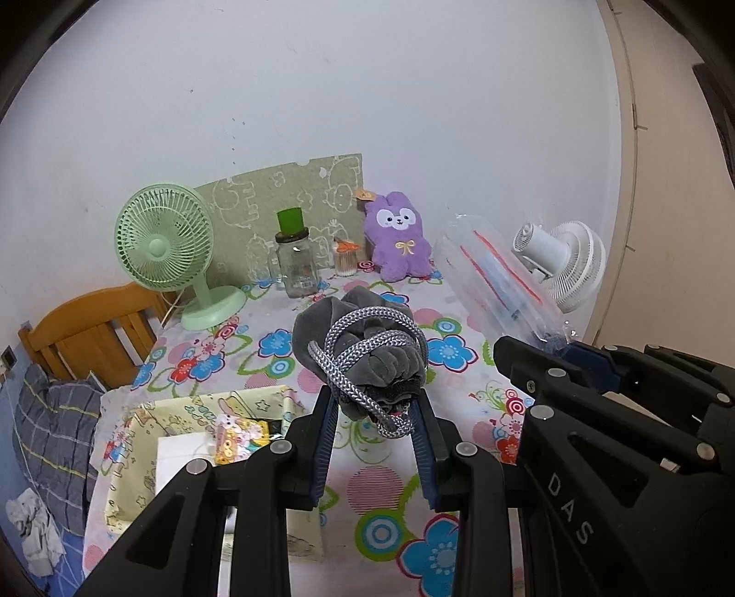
Figure out the depth difference between the spot at 155,392 and the closer grey drawstring pouch at 363,340
(Unit: centimeters) Leave out the unit. Answer: 27.5
So how far away from us is the spot at 376,207 in this picture in centimeters? Leave out the unit. Answer: 62.7
Compare the depth of the patterned box at 152,441 and the green fan at 166,248; which is closer to the camera? Answer: patterned box
Measure the straight-line distance from the patterned box at 152,441 to the green fan at 166,248. (Unit: centimeters) Leave out the unit. Answer: 33.1
Estimate the real-world distance between the grey drawstring pouch at 363,340 and the spot at 215,251. (Unit: centimeters) Leave out the unit. Answer: 68.7
Between the spot at 439,388 and the spot at 376,207, what's the distance in centimeters? Leave out the unit. Answer: 45.2
What's the z-distance of the spot at 215,251 from the camera in centimeters? Leave out the unit. Answer: 63.7
